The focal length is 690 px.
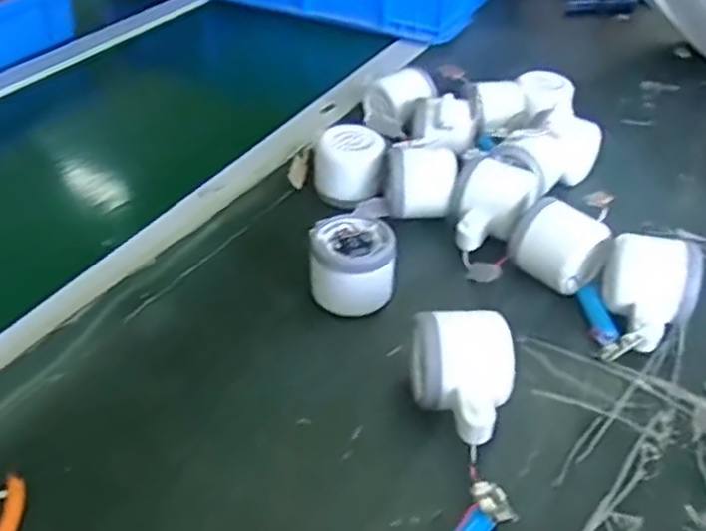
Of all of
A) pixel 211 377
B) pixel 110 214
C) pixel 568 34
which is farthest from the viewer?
pixel 110 214

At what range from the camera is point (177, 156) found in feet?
3.951

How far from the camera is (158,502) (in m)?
0.382

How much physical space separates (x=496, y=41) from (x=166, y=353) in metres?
0.656

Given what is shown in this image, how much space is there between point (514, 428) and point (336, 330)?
0.136 metres

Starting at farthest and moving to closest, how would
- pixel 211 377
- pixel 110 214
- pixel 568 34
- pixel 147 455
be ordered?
pixel 110 214
pixel 568 34
pixel 211 377
pixel 147 455

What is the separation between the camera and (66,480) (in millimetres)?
385

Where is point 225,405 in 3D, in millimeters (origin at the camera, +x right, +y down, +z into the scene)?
(-80, 88, 433)

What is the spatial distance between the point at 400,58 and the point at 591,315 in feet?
1.664

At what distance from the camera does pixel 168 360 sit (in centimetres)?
45.2

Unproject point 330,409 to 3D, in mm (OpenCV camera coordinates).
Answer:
(-14, 90, 432)

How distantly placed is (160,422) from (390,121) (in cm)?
34.1

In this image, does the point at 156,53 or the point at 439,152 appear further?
the point at 156,53

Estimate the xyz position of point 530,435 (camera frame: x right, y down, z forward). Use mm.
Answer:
(108, 103, 420)

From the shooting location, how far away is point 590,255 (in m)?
0.501

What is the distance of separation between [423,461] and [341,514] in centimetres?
5.8

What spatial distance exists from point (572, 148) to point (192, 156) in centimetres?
77.2

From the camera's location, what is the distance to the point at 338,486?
0.392 m

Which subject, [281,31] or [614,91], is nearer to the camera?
[614,91]

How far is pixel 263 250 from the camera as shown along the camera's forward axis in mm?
531

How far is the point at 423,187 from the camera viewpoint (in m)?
0.566

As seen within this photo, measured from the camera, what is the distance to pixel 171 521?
0.373m

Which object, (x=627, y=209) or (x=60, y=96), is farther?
(x=60, y=96)
